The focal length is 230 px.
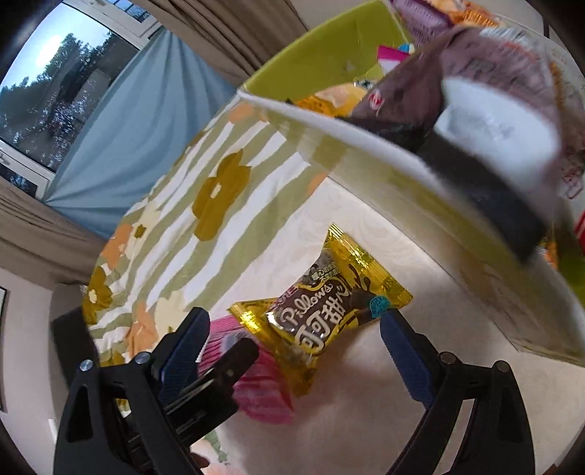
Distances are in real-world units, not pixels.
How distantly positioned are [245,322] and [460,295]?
0.148 m

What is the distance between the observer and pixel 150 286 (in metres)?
0.626

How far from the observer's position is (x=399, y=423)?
11.3 cm

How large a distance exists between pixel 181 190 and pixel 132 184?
58.8 centimetres

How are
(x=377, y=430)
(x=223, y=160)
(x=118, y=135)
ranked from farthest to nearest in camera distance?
(x=118, y=135) > (x=223, y=160) > (x=377, y=430)

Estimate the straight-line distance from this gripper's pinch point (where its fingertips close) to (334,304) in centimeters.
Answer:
2.6

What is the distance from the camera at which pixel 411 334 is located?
81 mm

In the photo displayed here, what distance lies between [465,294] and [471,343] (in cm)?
3.5

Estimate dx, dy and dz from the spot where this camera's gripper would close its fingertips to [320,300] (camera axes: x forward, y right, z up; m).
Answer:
(0.005, 0.016, 0.005)

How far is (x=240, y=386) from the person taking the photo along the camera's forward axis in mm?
132

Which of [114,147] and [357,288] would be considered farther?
[114,147]

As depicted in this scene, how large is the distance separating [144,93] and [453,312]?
1.288m

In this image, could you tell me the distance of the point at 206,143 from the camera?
672mm

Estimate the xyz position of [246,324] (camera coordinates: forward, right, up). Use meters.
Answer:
(0.135, -0.029, -0.047)

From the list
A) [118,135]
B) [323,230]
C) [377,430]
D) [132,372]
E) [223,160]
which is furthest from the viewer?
[118,135]

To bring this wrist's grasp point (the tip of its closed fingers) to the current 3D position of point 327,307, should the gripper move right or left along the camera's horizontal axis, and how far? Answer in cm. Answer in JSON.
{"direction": "right", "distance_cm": 2.1}

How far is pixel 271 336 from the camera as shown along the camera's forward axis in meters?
0.130

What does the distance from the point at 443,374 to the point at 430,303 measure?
0.286ft

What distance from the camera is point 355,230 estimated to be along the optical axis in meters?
0.177

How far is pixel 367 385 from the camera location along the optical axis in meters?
0.136

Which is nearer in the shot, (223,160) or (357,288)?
(357,288)

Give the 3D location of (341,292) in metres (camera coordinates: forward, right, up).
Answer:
(0.140, 0.031, -0.027)

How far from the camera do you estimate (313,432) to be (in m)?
0.140

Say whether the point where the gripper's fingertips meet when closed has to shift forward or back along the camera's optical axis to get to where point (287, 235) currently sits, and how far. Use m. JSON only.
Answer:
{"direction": "forward", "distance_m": 0.077}

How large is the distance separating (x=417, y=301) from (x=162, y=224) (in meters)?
0.745

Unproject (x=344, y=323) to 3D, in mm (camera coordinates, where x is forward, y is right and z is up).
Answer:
(131, 32, -45)

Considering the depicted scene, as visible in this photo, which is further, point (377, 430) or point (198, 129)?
point (198, 129)
